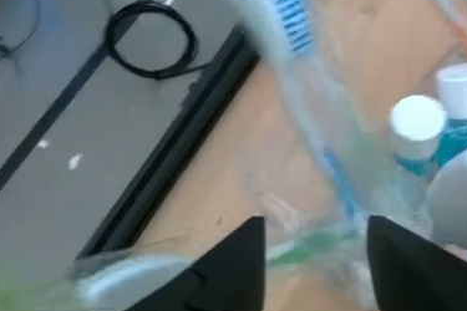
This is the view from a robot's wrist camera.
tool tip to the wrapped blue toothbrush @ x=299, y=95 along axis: 46 mm
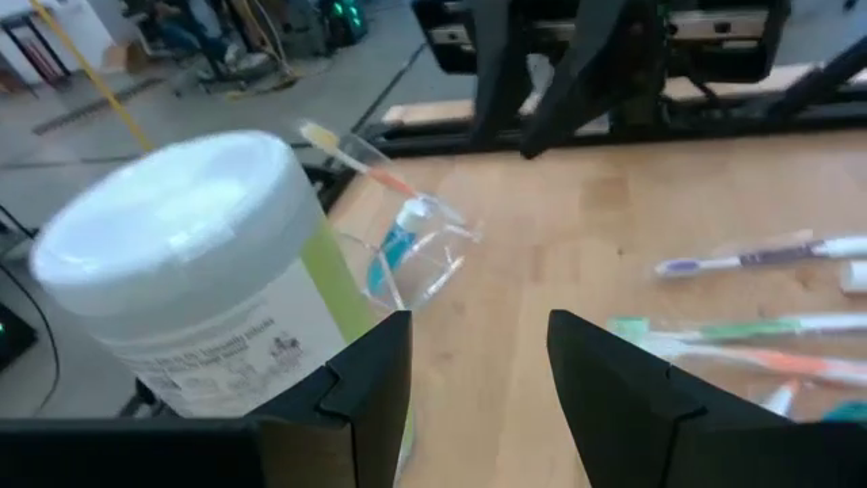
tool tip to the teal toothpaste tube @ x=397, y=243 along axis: 264 mm
